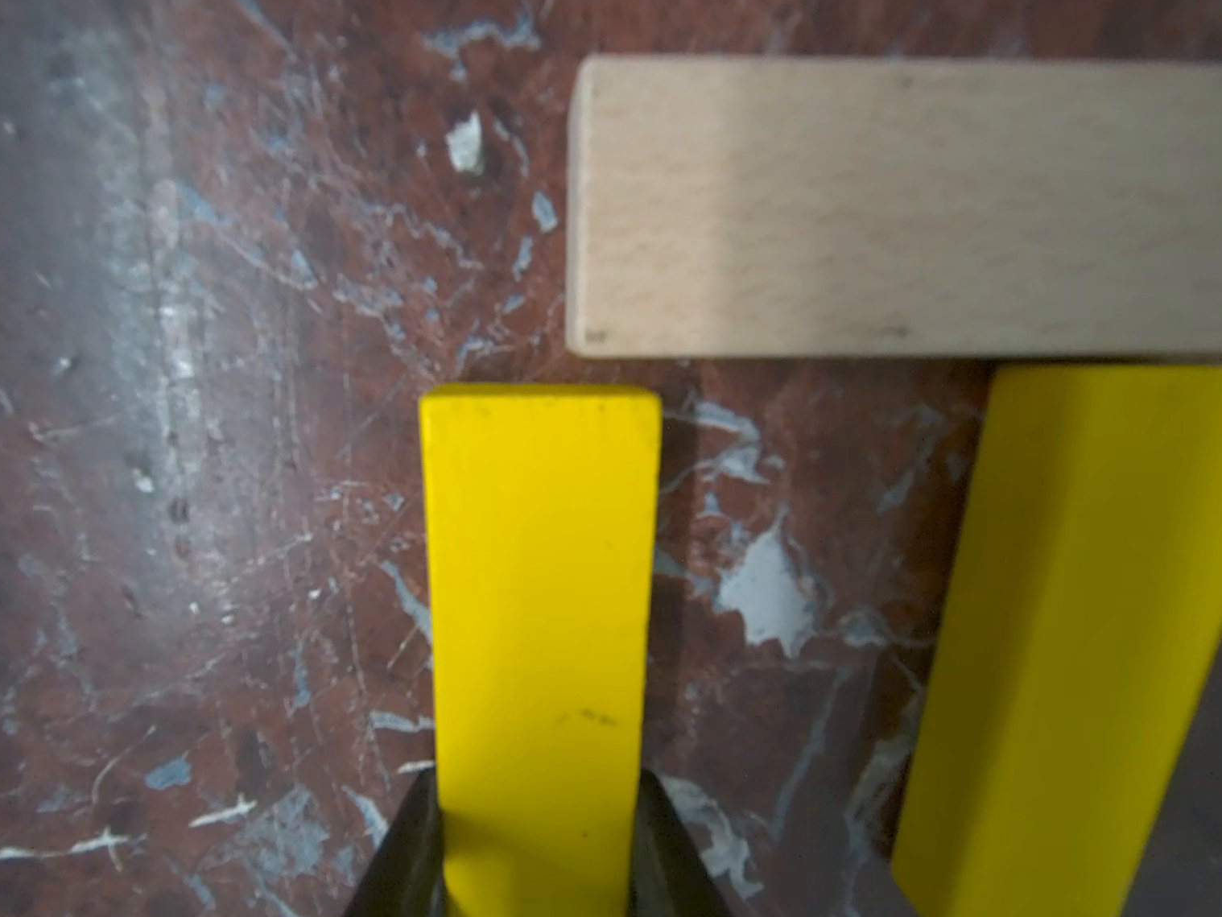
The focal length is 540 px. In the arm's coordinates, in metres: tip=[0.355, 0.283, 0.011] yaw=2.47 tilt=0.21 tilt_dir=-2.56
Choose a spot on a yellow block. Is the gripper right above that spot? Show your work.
Yellow block: at (541, 460)
Going straight down, the gripper lands at: (538, 789)
Offset right in the image ≈ 0.000 m
Offset up in the image ≈ 0.058 m
Image right, in the arm's axes = (cos(yaw), sin(yaw)) = (cos(2.47), sin(2.47)) = (-0.783, 0.622)
Image up, in the arm's axes = (-sin(yaw), cos(yaw)) = (-0.622, -0.783)
Move = offset right × image right + offset up × image up = 0.000 × (-0.783, 0.622) + 0.058 × (-0.622, -0.783) = (-0.036, -0.045) m
Goal = tip + move = (0.355, 0.283) + (-0.036, -0.045) = (0.319, 0.238) m
Distance to move = √((-0.036)² + (-0.045)²) = 0.058 m
Lined up (within 0.02 m)? 0.058 ≥ 0.02, so no
